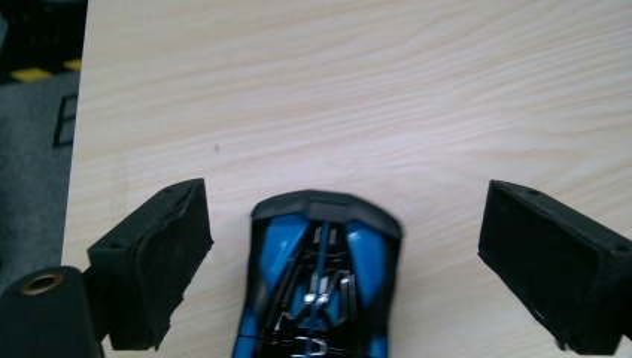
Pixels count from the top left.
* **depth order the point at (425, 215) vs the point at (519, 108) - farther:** point at (519, 108)
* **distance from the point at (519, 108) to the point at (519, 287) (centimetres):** 16.7
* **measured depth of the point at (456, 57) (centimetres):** 23.0
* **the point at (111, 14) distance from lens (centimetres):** 26.7
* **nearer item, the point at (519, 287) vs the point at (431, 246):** point at (519, 287)
